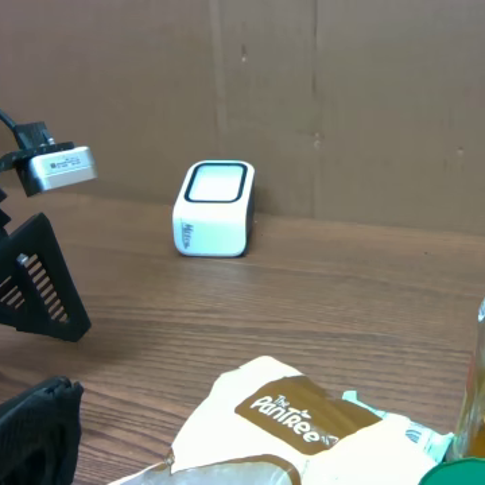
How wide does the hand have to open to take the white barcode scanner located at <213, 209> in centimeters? roughly 9.4 cm
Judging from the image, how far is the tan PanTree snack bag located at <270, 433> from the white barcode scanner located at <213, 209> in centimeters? About 33.0 cm, straight-line.
